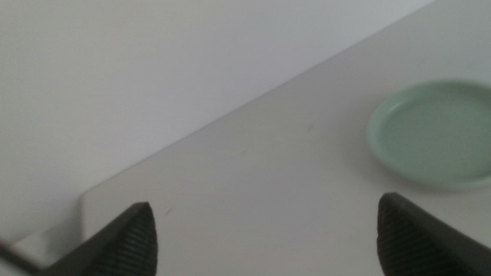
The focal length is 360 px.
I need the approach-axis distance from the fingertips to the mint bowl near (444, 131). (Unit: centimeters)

34.2 centimetres

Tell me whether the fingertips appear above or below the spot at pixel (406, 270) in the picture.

above

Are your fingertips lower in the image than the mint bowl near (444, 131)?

yes

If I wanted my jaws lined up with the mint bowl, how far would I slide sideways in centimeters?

right by 24.0 centimetres

